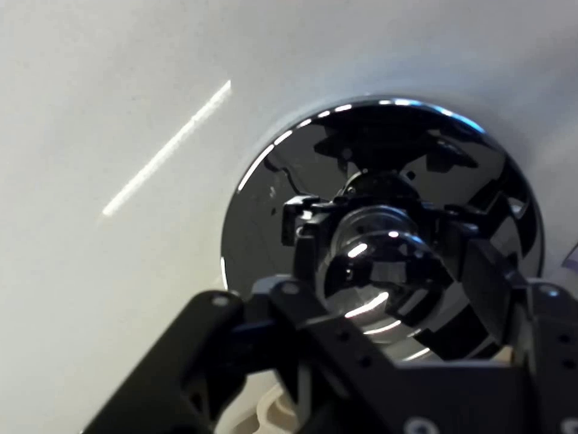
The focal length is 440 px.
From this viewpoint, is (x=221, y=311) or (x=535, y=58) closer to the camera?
(x=221, y=311)

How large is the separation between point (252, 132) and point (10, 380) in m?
0.214

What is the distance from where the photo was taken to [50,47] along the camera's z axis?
164mm

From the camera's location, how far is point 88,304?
23.3 cm

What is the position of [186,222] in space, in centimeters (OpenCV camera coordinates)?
(-4.7, 0.2, 20.6)

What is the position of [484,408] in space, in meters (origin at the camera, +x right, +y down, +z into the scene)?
(0.037, 0.036, 0.082)

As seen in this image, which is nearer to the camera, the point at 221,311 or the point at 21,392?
the point at 221,311

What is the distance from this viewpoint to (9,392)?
0.272 metres

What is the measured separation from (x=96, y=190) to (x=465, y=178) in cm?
15.8

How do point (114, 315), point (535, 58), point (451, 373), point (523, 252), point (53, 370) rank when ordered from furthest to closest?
point (53, 370) > point (114, 315) > point (523, 252) > point (535, 58) > point (451, 373)

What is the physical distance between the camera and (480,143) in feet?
0.573

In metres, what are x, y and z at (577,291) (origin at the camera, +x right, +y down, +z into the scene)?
(0.155, 0.040, 0.231)

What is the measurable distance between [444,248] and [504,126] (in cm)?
5.7

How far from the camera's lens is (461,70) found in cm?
16.8

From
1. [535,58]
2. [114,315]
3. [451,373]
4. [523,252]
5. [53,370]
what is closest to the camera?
[451,373]

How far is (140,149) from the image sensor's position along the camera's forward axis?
186 millimetres

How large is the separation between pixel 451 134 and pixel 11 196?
0.617 ft

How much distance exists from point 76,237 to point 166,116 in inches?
3.04

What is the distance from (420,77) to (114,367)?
227 millimetres

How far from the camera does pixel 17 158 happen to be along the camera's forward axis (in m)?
0.188

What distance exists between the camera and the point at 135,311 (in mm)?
237

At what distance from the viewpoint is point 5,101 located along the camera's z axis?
0.175 meters

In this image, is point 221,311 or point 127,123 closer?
point 221,311
